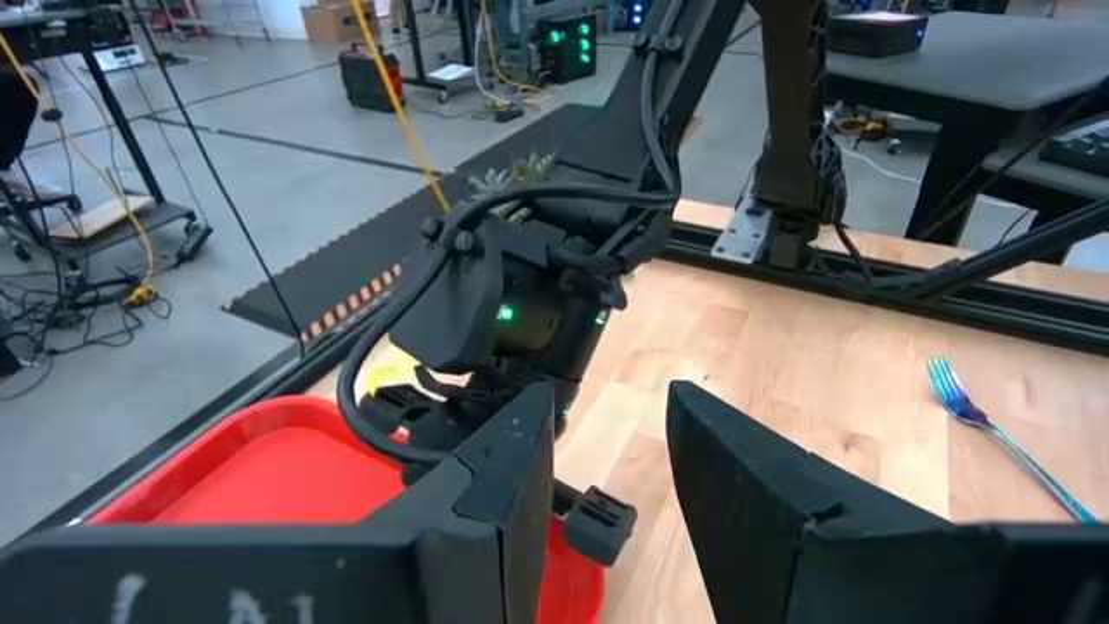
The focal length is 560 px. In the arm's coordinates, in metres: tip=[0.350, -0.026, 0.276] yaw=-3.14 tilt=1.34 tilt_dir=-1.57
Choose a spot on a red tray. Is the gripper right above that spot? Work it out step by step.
Red tray: pixel (279, 468)
Where the gripper would land: below the image
Offset right in the image ≈ -0.245 m
Offset up in the image ≈ 0.237 m
Image right, in the arm's axes = (cos(yaw), sin(yaw)) = (cos(-3.14), sin(-3.14)) = (-1.000, -0.002)
Image up, in the arm's axes = (-sin(yaw), cos(yaw)) = (0.002, -1.000)
Move = offset right × image right + offset up × image up = -0.245 × (-1.000, -0.002) + 0.237 × (0.002, -1.000) = (0.245, -0.237) m
New position = tip + move = (0.350, -0.026) + (0.245, -0.237) = (0.595, -0.263) m
Distance to move = √(0.245² + (-0.237)²) = 0.341 m
Lined up (within 0.02 m)? 0.341 ≥ 0.02, so no
